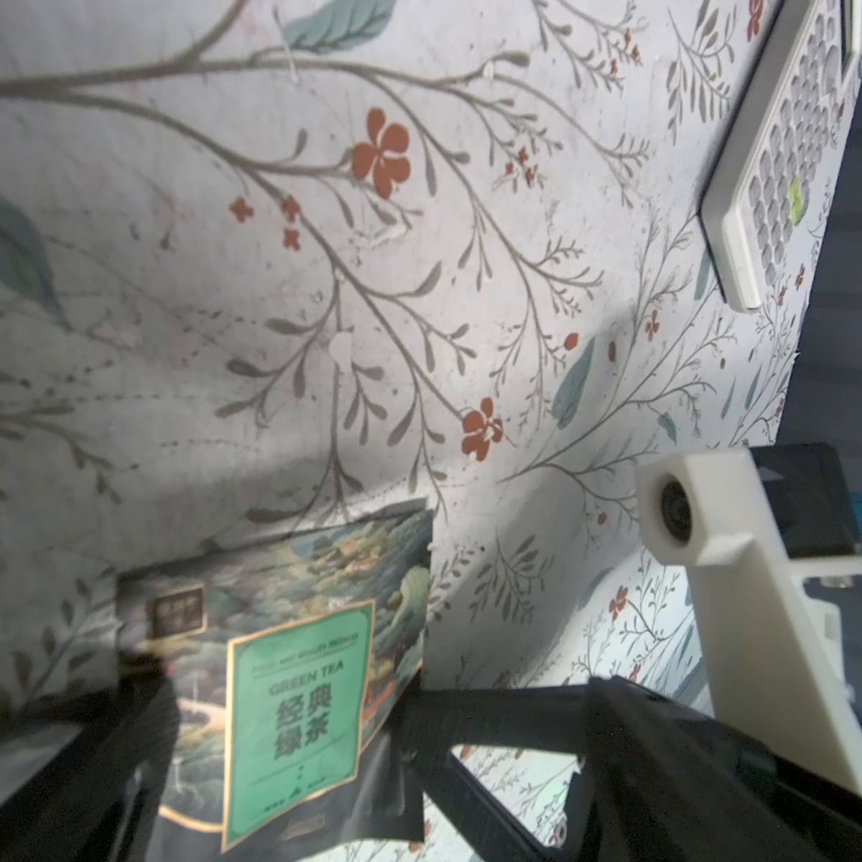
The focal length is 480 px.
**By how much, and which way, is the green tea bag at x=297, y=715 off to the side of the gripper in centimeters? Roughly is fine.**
Left: 2 cm.

